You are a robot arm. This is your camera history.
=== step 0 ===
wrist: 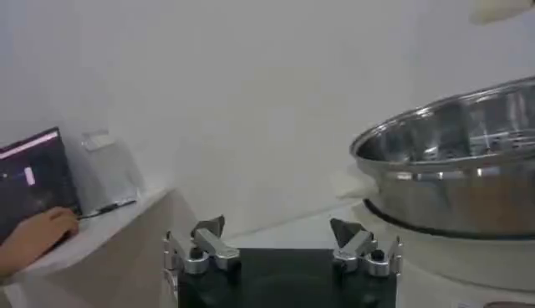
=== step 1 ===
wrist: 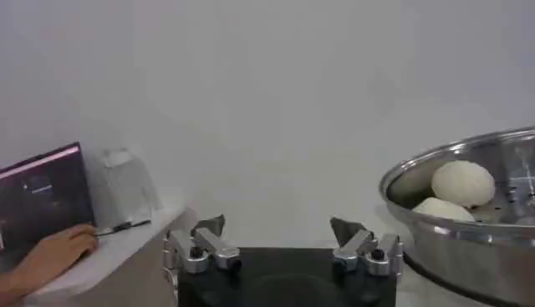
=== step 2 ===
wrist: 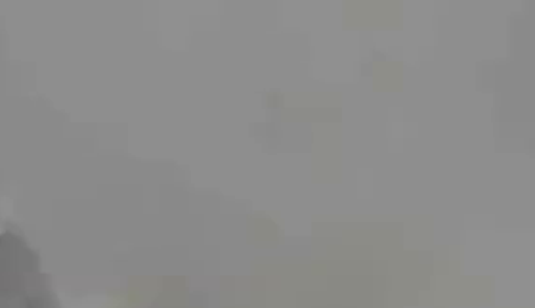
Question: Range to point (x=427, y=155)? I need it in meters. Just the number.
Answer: 0.660

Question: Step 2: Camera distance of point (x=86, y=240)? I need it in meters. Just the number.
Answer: 0.764

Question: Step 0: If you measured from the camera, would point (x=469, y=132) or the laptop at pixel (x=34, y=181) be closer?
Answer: point (x=469, y=132)

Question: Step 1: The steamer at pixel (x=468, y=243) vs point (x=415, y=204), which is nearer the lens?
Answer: steamer at pixel (x=468, y=243)

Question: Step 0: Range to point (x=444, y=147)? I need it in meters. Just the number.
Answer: 0.428

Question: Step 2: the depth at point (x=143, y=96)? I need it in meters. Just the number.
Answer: 0.724

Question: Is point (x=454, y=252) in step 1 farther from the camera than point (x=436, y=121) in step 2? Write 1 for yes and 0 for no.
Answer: 0

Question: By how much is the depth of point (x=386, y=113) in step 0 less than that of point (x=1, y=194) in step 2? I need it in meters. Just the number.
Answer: 0.125

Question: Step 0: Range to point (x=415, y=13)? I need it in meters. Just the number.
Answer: 0.588

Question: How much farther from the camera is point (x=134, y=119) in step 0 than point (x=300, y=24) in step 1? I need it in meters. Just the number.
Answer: 0.130

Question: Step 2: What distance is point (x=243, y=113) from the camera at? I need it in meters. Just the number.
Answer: 0.701

